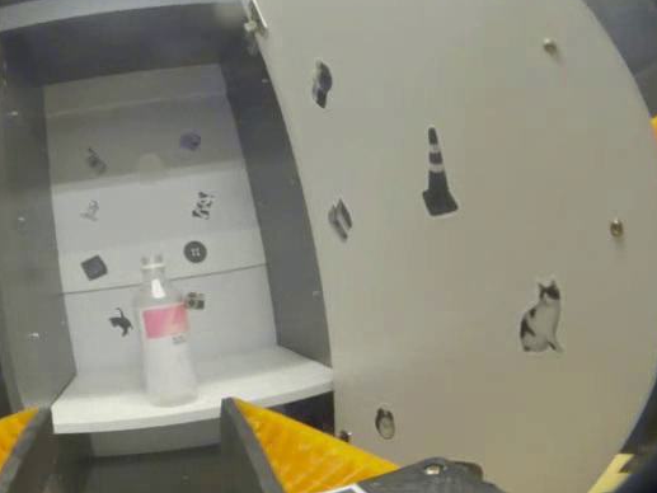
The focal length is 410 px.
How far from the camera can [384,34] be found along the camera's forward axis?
10.96 inches

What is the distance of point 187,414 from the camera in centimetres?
40.8

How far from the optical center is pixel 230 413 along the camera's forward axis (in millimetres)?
139

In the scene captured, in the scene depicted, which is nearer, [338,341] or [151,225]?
[338,341]

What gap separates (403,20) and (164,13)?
424mm

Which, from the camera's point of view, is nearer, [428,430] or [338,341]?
[428,430]

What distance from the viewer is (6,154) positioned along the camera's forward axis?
0.371 meters

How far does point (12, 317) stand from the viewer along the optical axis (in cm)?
32.9

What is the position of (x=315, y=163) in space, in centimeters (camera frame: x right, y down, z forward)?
(-1.1, -10.1, 43.8)

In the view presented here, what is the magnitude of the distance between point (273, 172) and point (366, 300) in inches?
12.01

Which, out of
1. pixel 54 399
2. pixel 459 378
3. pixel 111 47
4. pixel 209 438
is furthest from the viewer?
pixel 209 438

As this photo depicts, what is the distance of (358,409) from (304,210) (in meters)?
0.285

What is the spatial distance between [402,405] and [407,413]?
11 millimetres

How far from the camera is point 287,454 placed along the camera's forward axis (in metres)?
0.116

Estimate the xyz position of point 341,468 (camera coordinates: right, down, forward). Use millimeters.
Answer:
(13, 75, 110)

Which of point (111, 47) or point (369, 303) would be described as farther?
point (111, 47)

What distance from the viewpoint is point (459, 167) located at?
0.258 metres

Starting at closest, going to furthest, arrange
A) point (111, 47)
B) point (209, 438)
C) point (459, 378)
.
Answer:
1. point (459, 378)
2. point (111, 47)
3. point (209, 438)

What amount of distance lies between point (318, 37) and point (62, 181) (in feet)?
1.792

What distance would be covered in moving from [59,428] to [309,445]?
0.393 metres

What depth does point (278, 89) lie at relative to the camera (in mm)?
477

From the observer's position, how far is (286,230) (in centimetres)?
60.6

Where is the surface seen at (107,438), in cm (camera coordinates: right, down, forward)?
(-33.2, 39.7, 56.1)
